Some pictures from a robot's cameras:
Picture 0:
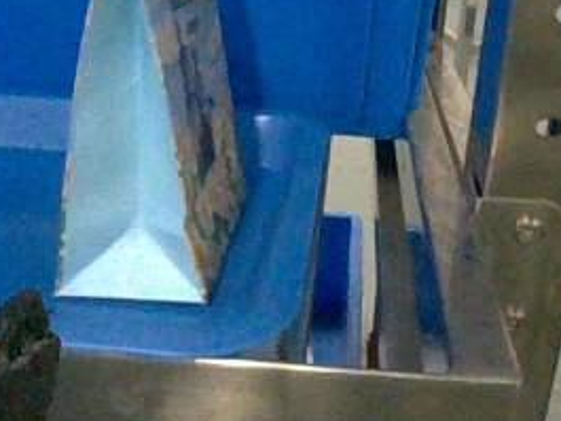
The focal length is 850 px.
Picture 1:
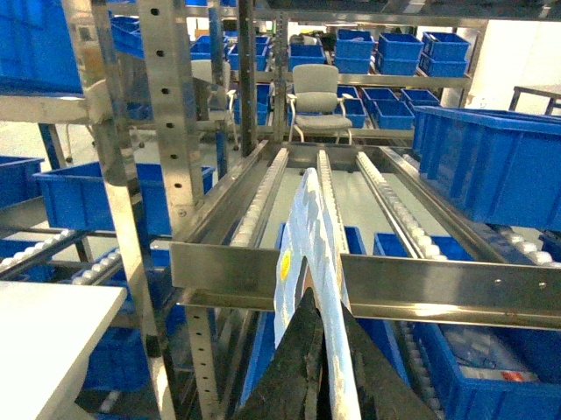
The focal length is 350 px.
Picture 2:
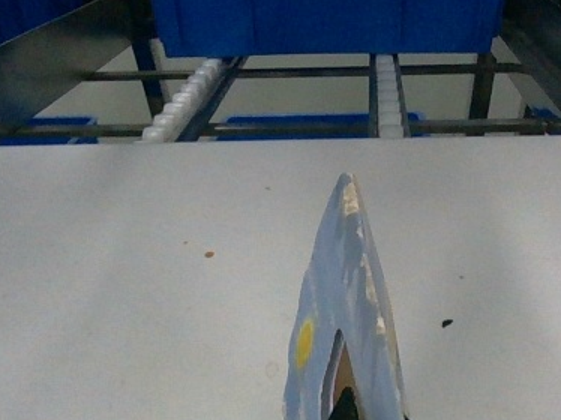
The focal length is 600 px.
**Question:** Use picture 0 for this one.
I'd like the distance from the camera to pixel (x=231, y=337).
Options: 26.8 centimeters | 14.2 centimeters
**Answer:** 26.8 centimeters

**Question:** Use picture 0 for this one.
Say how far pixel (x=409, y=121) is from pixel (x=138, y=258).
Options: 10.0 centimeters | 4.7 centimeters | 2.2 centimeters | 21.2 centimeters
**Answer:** 21.2 centimeters

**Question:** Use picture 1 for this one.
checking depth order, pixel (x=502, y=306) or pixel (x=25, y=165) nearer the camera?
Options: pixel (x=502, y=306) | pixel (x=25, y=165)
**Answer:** pixel (x=502, y=306)

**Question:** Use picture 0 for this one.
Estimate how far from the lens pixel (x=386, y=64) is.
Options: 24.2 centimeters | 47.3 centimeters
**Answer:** 47.3 centimeters

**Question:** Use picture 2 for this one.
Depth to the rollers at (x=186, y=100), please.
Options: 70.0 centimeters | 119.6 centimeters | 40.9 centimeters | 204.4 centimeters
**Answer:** 70.0 centimeters

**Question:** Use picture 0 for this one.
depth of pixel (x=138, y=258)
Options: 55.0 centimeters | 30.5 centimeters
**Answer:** 30.5 centimeters

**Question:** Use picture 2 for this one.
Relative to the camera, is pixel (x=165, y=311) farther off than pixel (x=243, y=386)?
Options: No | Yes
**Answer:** Yes

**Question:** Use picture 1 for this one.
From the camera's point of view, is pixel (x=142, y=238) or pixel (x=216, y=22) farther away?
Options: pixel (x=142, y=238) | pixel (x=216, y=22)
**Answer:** pixel (x=216, y=22)

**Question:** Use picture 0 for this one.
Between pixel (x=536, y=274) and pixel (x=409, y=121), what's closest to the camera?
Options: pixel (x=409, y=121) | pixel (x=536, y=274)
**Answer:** pixel (x=536, y=274)

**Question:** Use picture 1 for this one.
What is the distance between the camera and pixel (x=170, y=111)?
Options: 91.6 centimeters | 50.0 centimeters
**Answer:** 50.0 centimeters

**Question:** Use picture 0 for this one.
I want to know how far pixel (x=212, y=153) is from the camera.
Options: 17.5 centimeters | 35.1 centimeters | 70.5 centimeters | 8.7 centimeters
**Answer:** 35.1 centimeters

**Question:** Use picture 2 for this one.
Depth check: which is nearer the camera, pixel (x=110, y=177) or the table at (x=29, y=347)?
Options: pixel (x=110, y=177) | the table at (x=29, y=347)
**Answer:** the table at (x=29, y=347)

